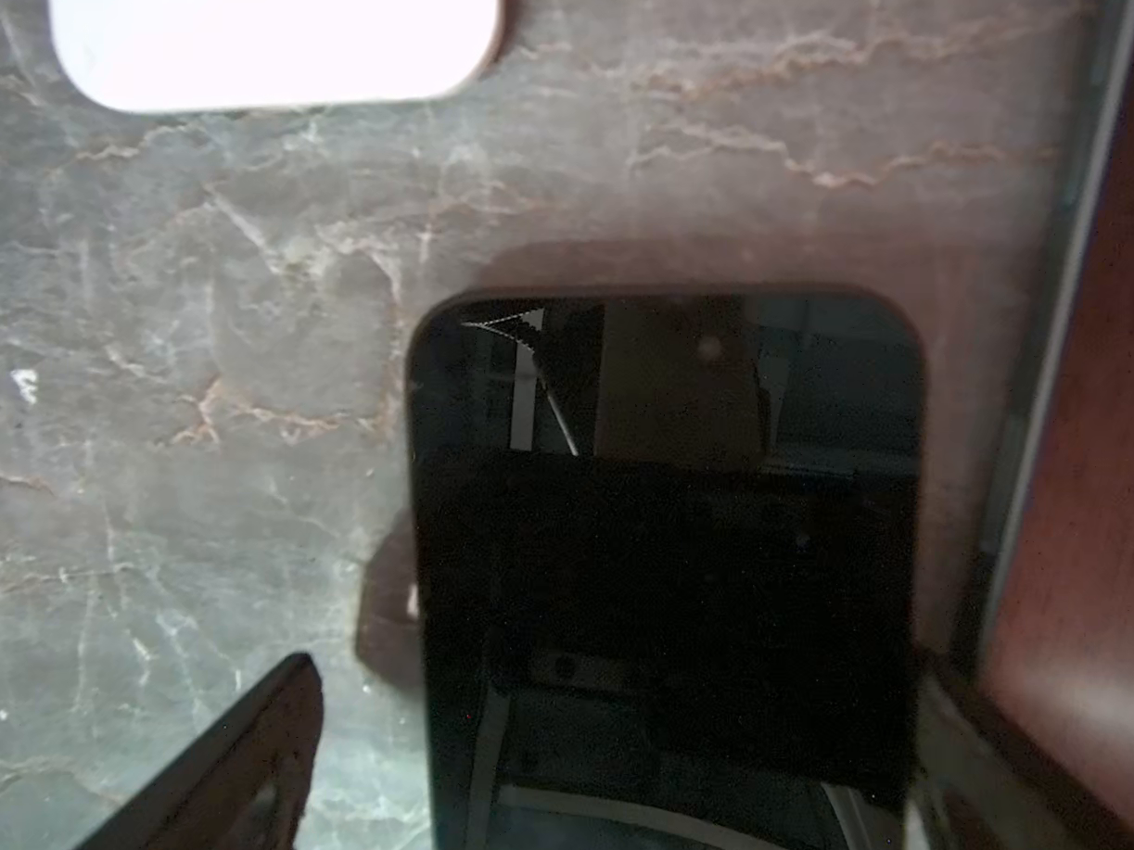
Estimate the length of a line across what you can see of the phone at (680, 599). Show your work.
Actual size ≈ 7.1 cm
Edge pixels: (417, 599), (909, 599)
Apparent size = 909 - 417 = 492 px
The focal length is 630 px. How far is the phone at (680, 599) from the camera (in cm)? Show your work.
Depth = focal length * actual size / apparent size = 630 * 7.1 / 492 = 9.1 cm
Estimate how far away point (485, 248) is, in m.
0.096
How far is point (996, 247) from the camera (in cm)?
8.8
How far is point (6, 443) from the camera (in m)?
0.108
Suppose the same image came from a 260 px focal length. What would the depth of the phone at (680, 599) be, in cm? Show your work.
Depth = focal length * actual size / apparent size = 260 * 7.1 / 492 = 3.8 cm
